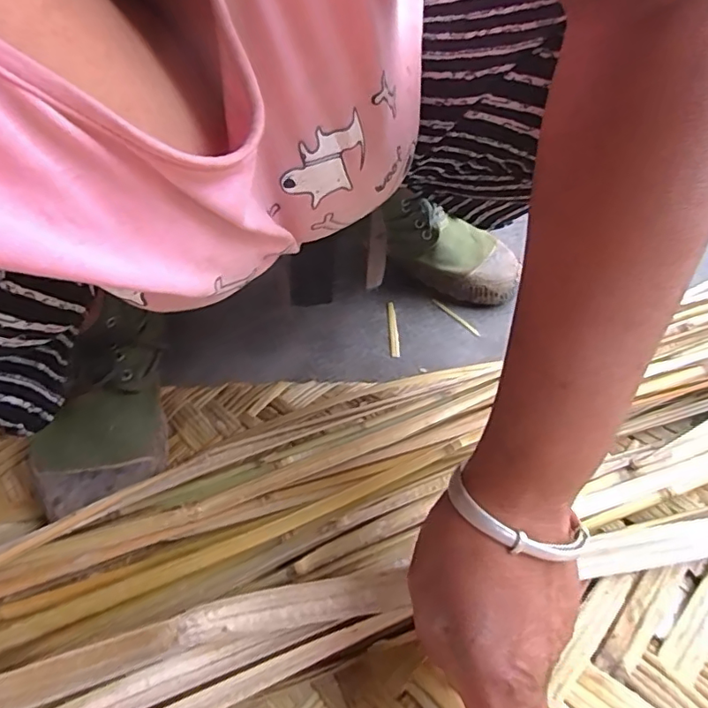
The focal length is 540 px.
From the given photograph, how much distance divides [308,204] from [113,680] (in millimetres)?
251

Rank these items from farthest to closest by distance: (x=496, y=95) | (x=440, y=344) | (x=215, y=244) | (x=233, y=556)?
(x=440, y=344), (x=233, y=556), (x=496, y=95), (x=215, y=244)

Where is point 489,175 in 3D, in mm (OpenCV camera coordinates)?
(90, -120, 346)

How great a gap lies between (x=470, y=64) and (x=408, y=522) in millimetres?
278

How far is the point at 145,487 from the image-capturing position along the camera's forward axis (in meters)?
0.335

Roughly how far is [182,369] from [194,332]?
47mm

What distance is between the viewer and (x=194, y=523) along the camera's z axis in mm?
326

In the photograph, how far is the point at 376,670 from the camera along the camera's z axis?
1.097 feet

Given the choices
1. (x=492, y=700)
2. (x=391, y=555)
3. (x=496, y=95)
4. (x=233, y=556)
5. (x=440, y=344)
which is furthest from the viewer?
(x=440, y=344)

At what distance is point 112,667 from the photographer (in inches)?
11.30

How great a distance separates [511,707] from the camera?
24.5 centimetres

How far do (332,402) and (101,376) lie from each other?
179 mm

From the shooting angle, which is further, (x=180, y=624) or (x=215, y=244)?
(x=180, y=624)

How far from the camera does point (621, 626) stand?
338 mm

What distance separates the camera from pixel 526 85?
261 millimetres

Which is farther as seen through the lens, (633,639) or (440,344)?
(440,344)

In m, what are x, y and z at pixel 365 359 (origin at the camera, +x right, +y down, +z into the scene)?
(0.010, 0.002, 0.496)

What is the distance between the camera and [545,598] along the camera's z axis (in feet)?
0.818

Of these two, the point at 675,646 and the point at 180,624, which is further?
the point at 675,646

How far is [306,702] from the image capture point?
1.070 ft

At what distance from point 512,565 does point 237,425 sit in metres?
0.256

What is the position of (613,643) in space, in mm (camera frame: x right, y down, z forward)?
(147, 160, 335)

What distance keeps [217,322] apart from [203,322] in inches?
0.54
